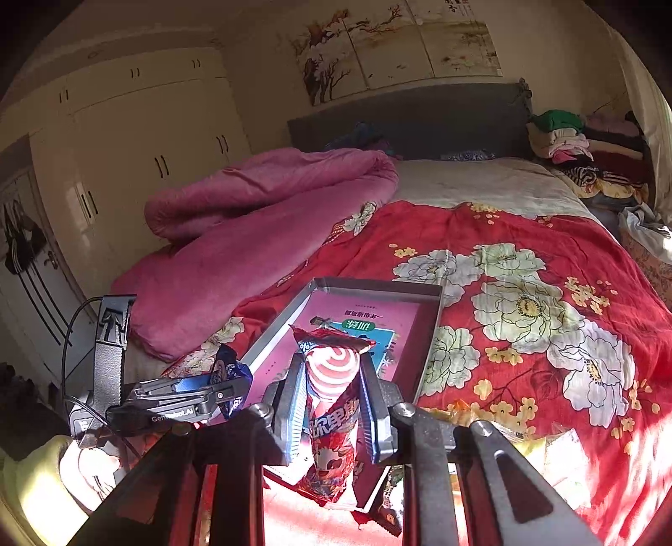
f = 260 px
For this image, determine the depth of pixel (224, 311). 46.0 cm from the camera.
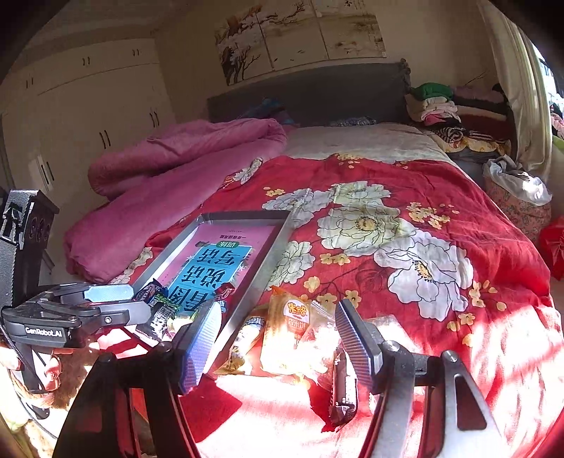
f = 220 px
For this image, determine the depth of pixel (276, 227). 40.3 cm from the camera.
